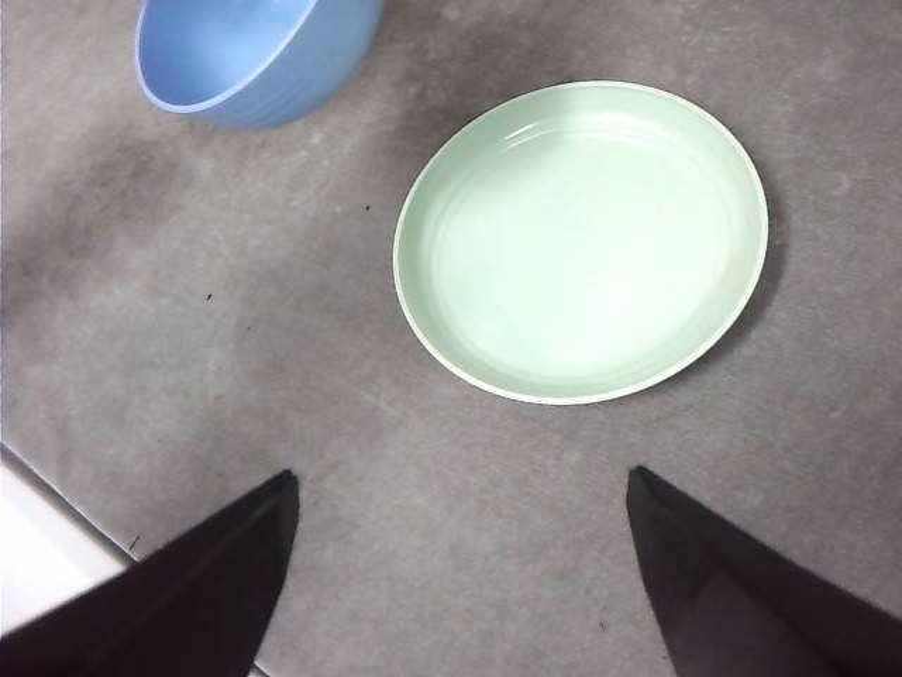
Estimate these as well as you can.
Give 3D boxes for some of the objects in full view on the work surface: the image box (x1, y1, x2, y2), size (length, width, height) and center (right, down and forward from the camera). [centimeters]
1. light green plate: [393, 82, 767, 403], [19.4, 19.3, 2.4], [6.7, -5.8, 35.9] cm

